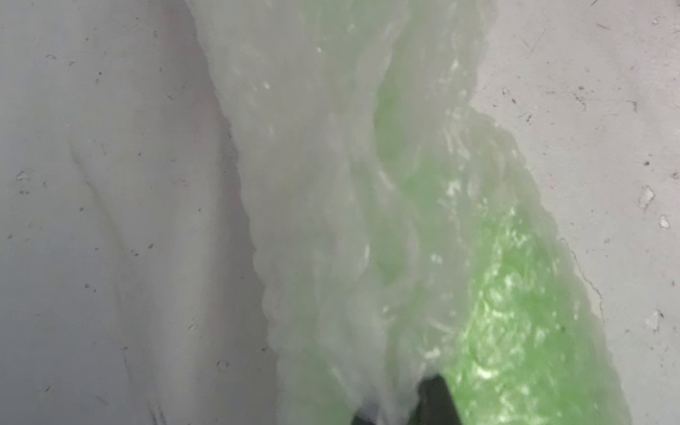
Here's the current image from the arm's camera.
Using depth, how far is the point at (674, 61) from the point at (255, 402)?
19.5 centimeters
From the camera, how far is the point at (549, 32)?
17.3 centimeters
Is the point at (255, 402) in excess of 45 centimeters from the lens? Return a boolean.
False
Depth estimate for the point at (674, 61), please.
16.2 centimeters
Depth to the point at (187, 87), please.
20.6 centimeters
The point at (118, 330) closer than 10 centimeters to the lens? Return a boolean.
False
